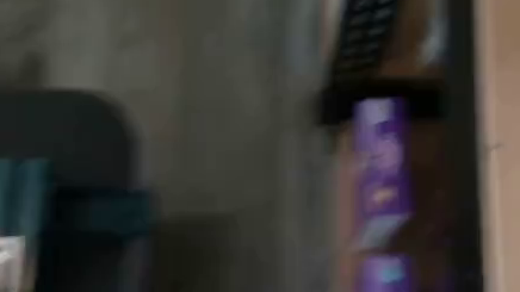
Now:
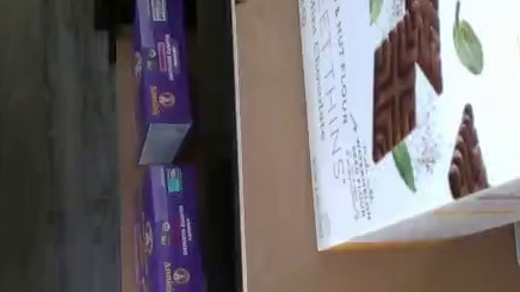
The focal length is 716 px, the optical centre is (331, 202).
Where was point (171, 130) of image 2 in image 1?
[392, 220]
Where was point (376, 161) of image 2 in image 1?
out of view
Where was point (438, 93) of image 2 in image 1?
out of view
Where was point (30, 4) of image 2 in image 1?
[262, 107]
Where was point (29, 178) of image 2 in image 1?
[258, 261]
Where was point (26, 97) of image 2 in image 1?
[258, 188]
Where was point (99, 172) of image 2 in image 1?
[317, 256]
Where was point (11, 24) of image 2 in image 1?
[246, 125]
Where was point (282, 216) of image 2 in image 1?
out of view
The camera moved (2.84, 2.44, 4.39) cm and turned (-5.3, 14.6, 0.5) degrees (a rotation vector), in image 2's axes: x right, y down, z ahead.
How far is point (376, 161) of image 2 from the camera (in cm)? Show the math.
Same point in image 1: out of view, so can't triangulate
Estimated depth ≈ 22.8 cm
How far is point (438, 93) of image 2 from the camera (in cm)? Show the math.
Same point in image 1: out of view, so can't triangulate
Estimated depth ≈ 18.8 cm
